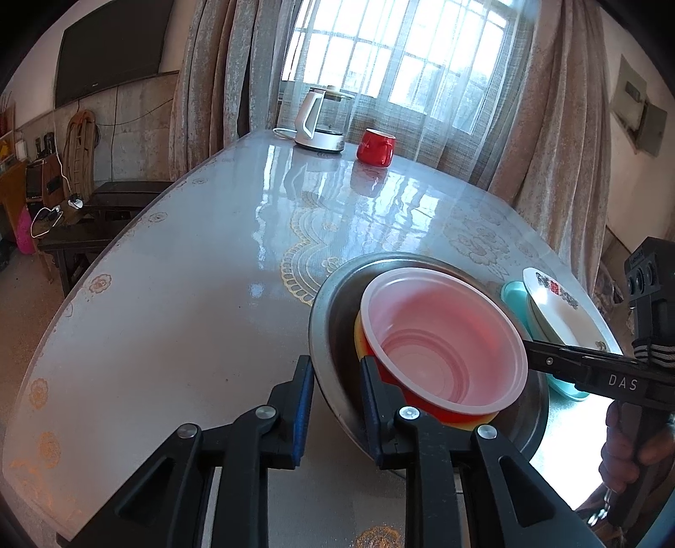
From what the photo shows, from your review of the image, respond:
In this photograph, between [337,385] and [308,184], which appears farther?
[308,184]

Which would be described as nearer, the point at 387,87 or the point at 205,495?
the point at 205,495

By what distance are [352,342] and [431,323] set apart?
80mm

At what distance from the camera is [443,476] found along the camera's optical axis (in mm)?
49

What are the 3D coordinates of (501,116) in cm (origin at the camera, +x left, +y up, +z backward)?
(-77.8, 83.7, -81.3)

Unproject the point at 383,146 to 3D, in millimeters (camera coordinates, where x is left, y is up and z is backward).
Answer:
(-114, 357, -547)

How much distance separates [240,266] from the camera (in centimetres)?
22.7

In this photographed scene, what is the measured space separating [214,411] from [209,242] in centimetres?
17.6

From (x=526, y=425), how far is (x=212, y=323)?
23.0 cm

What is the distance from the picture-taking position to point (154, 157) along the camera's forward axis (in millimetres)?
984

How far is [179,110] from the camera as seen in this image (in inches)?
30.01

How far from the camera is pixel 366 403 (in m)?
0.091

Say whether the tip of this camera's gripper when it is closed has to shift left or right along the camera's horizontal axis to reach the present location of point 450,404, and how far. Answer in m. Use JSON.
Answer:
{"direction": "right", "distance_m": 0.054}

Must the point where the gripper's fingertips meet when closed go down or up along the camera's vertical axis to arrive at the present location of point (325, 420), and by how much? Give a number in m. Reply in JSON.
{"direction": "down", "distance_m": 0.044}

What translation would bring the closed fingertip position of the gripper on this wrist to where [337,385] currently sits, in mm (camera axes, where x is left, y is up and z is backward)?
(-1, -7, 18)

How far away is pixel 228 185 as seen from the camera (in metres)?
0.346

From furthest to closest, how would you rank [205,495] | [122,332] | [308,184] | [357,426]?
[308,184]
[122,332]
[357,426]
[205,495]

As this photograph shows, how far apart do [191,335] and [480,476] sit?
0.610 feet

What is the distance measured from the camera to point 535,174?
79.9 cm

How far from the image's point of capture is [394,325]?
0.609ft

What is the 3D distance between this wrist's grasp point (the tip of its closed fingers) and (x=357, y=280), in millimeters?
64

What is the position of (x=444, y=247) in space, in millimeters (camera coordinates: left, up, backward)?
(-159, 69, -355)

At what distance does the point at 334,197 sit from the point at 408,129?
839mm

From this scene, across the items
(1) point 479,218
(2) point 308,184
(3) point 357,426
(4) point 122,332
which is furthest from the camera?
(1) point 479,218

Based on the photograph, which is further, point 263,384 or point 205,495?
point 263,384

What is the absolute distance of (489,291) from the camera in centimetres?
19.6

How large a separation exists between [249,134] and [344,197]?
0.478 metres
